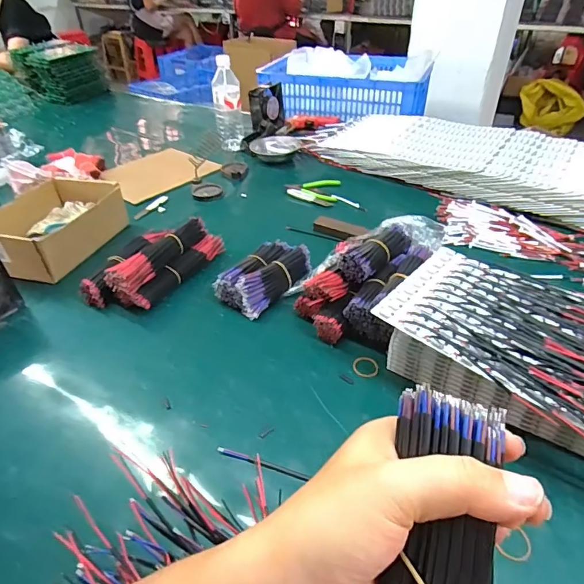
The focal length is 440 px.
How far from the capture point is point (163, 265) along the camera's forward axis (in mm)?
684

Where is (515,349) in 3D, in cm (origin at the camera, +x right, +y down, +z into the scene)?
(24.7, 6.4, 48.0)

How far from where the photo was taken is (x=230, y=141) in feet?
3.942

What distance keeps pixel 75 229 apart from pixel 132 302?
0.696 feet

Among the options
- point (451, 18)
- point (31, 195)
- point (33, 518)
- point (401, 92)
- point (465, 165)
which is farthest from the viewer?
point (451, 18)

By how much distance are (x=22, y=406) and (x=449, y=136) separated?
103.7 centimetres

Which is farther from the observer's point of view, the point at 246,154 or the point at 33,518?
the point at 246,154

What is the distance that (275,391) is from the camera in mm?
546

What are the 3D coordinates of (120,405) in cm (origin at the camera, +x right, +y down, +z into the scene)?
(-20.9, 13.9, 53.1)

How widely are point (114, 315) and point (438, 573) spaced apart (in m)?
0.596

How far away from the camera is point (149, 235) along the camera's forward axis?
2.539 ft

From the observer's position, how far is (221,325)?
0.639m

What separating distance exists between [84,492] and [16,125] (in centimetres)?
152.0

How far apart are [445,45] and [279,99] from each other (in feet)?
3.562

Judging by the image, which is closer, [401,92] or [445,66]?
[401,92]

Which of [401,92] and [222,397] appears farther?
[401,92]

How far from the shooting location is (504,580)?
0.382m

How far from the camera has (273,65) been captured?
1685mm

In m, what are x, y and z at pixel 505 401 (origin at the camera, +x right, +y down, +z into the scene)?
(0.242, 0.124, 0.492)

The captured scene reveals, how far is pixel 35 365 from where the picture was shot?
0.590m

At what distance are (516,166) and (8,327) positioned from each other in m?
0.988

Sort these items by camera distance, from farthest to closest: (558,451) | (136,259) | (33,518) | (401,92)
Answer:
(401,92)
(136,259)
(558,451)
(33,518)

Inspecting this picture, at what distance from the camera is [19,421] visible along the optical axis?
1.709 ft
